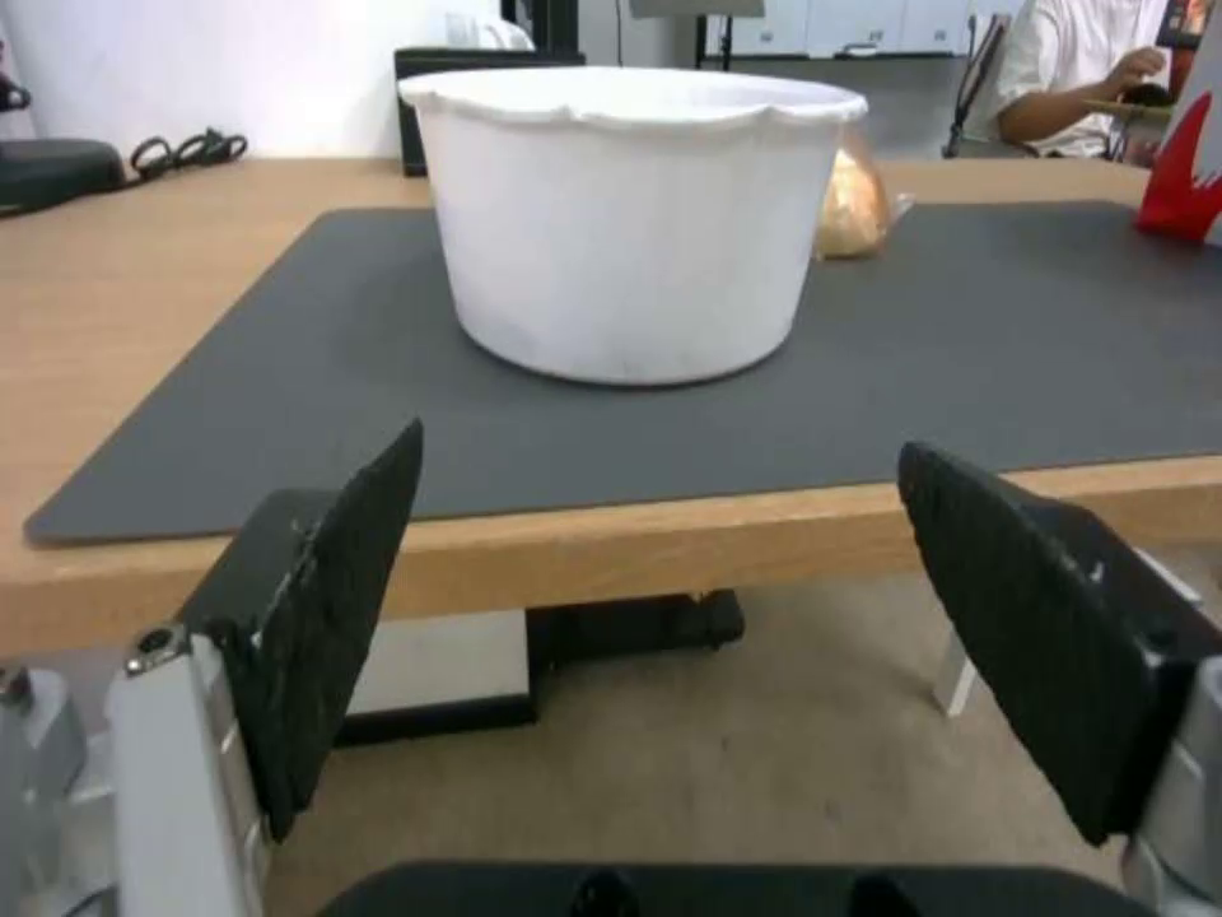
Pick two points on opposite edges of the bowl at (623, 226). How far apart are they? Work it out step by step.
True span ≈ 19.0 cm
Edge pixels: (439, 233), (822, 219)
Span in the image = √((822 - 439)² + (233 - 219)²) = 383 px
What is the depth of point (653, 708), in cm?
119.1
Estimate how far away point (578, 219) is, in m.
0.261
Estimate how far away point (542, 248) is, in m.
0.270
